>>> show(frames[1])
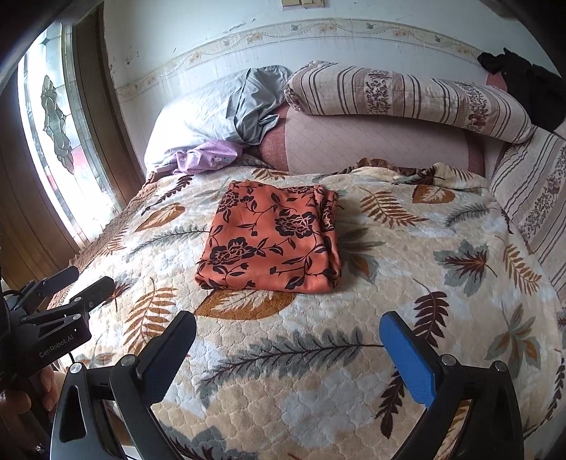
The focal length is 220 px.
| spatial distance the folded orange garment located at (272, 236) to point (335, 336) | 19.0 cm. |
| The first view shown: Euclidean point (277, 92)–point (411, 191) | 61.4 cm. |
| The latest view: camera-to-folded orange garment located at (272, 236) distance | 36.9 cm. |
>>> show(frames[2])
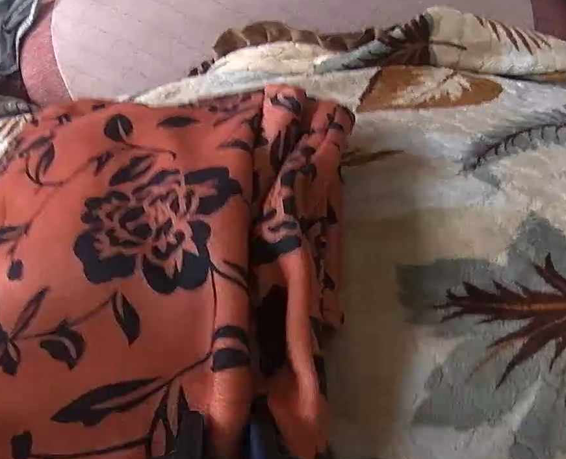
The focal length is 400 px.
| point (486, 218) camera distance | 21.1 cm. |
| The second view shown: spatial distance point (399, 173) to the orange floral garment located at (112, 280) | 18.5 cm. |
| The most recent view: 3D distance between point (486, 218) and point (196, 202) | 16.0 cm. |
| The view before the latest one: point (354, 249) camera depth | 38.9 cm. |
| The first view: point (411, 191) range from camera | 50.4 cm. |
